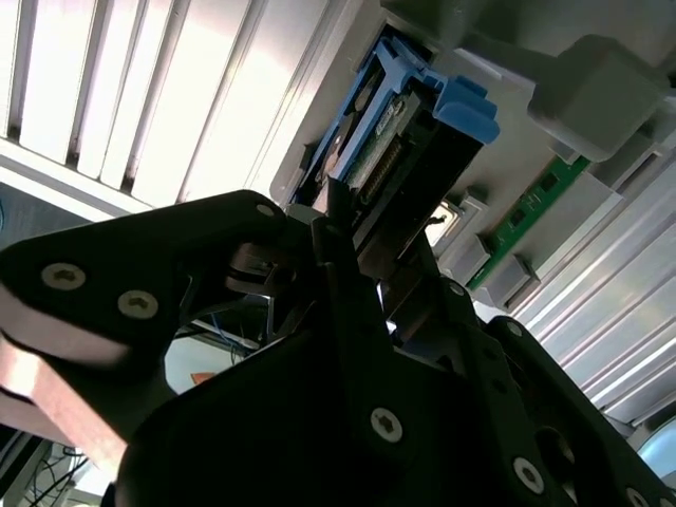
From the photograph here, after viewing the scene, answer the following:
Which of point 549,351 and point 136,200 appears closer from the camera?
point 136,200

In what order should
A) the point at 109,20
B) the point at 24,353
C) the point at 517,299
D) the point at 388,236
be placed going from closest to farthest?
the point at 24,353 < the point at 388,236 < the point at 109,20 < the point at 517,299

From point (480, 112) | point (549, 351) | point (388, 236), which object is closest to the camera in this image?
point (480, 112)

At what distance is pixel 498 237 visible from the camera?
0.963 ft

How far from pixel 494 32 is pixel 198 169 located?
20.8 cm

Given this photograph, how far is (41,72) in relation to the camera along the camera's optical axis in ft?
0.860

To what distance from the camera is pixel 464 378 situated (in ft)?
0.289

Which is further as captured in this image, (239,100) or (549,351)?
(549,351)

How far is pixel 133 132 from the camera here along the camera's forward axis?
0.925 feet

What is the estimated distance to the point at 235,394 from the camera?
0.066 metres

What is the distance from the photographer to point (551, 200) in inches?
10.22

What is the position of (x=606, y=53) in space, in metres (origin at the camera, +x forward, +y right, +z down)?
(0.118, 0.077, -0.057)

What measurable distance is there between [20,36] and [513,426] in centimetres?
32.9

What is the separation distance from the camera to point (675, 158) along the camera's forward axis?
0.897ft

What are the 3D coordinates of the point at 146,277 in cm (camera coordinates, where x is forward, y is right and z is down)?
(7.5, -3.4, 0.5)

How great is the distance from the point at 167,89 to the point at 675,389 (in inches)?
19.74

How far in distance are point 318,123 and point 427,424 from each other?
22.7 centimetres

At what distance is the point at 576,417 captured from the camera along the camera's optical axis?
96 mm

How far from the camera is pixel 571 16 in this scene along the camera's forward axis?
0.230 meters

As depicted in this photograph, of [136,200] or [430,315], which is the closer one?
[430,315]

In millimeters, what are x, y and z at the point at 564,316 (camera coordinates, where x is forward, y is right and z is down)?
(348, 191, 55)

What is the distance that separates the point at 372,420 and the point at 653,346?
0.407 m

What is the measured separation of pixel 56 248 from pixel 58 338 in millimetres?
17
